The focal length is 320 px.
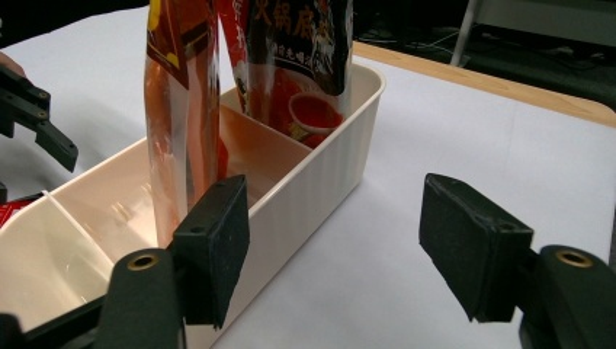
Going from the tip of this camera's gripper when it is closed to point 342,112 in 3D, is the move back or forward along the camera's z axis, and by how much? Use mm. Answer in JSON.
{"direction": "forward", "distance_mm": 65}

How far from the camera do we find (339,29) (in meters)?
0.151

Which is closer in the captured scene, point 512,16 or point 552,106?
point 552,106

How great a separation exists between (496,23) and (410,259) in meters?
1.645

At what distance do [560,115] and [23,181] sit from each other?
1.732 ft

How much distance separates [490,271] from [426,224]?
30mm

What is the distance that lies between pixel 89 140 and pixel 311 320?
293 millimetres

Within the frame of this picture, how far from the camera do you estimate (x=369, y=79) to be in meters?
0.220

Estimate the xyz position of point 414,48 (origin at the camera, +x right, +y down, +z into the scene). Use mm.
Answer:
(621, -727, 1822)

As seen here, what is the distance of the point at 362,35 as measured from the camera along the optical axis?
6.458 feet

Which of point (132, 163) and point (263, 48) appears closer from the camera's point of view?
point (263, 48)

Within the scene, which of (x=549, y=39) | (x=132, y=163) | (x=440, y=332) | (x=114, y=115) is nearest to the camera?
(x=440, y=332)

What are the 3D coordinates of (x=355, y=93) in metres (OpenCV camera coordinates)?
(0.035, -0.059, 0.233)

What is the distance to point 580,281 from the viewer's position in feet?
0.188

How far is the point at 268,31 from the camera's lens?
19.9 centimetres

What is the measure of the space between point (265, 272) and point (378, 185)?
126 mm

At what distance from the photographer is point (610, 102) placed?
1415 mm

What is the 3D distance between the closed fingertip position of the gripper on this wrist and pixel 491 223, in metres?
0.054

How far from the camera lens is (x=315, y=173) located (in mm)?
175

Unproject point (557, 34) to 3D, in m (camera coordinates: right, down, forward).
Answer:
(1.074, -0.603, 1.348)

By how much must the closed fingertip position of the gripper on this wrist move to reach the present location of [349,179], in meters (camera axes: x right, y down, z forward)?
(0.022, -0.003, 0.121)

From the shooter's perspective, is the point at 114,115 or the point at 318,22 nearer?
the point at 318,22

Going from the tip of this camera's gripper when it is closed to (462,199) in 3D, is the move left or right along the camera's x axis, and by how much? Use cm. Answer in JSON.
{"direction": "right", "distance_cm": 3.1}

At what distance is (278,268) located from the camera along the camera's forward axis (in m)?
0.205

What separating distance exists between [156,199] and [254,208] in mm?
43

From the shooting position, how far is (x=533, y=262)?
0.067 m

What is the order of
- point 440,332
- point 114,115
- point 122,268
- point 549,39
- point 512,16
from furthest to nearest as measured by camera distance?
point 549,39 → point 512,16 → point 114,115 → point 440,332 → point 122,268
